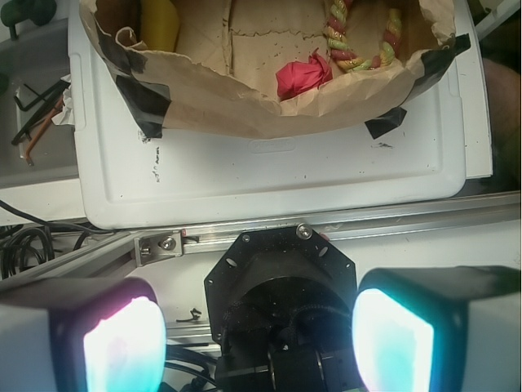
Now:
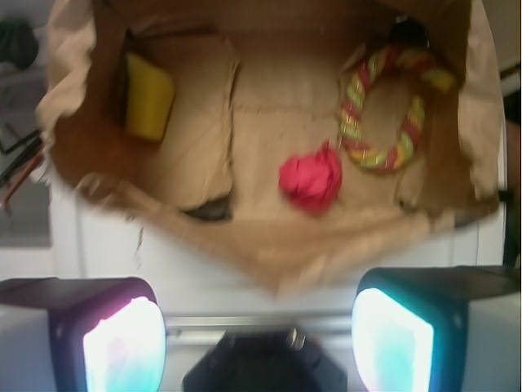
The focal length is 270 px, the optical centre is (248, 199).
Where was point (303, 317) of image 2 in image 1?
[309, 215]
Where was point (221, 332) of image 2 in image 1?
[236, 235]
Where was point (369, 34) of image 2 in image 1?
out of view
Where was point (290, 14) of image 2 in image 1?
out of view
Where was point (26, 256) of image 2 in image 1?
[52, 184]
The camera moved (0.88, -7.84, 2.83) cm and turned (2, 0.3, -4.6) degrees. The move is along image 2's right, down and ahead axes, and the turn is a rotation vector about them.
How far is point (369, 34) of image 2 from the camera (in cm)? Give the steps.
In image 1: out of view, so can't triangulate
Estimated depth ≈ 24.5 cm
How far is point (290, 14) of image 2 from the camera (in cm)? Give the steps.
In image 1: out of view, so can't triangulate
Estimated depth ≈ 23.4 cm
